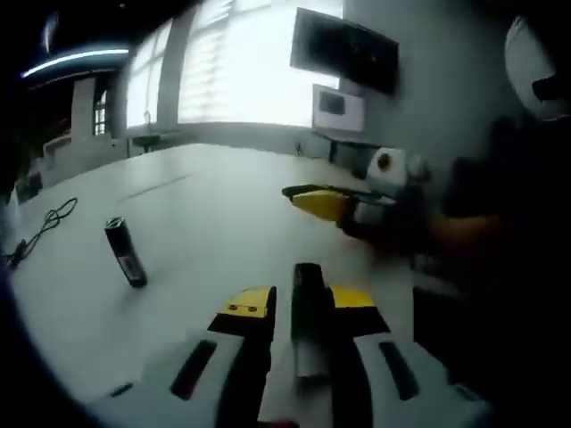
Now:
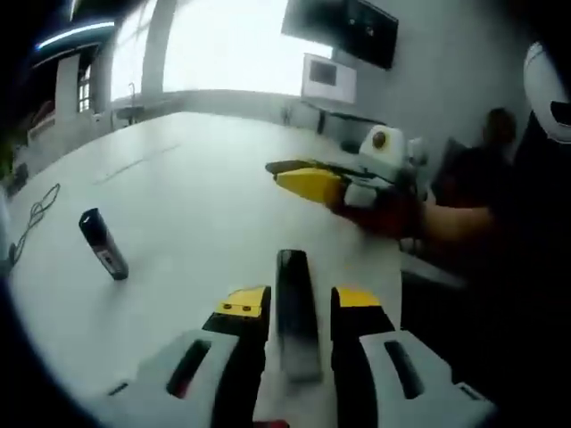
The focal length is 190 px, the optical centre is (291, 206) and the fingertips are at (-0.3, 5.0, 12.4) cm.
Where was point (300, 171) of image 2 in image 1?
[312, 193]
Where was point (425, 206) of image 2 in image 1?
[429, 217]
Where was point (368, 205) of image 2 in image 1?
[376, 222]
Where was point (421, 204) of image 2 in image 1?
[426, 216]
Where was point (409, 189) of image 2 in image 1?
[416, 205]
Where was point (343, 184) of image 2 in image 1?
[352, 202]
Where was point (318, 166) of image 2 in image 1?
[329, 188]
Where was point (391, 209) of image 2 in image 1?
[398, 225]
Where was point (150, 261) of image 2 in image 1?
[168, 272]
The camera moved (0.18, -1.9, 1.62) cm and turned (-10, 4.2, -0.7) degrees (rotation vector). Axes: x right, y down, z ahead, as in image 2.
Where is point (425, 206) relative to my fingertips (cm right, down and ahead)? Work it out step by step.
Same point in image 1: (429, 217)
Lens distortion: too large to triangulate
Depth by eye ≈ 24.2 cm
Right of the camera ≈ 20.9 cm
Down from the camera ≈ 0.0 cm
Offset = (right, down, depth) − fingertips = (20.9, 0.0, 24.2) − (-0.3, 5.0, 12.4) = (21.2, -5.0, 11.8) cm
Would the fingertips close on that exact spot? no
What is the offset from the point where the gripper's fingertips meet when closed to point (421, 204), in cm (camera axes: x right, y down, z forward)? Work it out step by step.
Same point in image 1: (426, 216)
Lens distortion: too large to triangulate
Depth by eye ≈ 24.4 cm
Right of the camera ≈ 20.2 cm
Down from the camera ≈ -0.2 cm
Offset = (right, down, depth) − fingertips = (20.2, -0.2, 24.4) − (-0.3, 5.0, 12.4) = (20.5, -5.2, 12.0) cm
Would the fingertips close on that exact spot? no
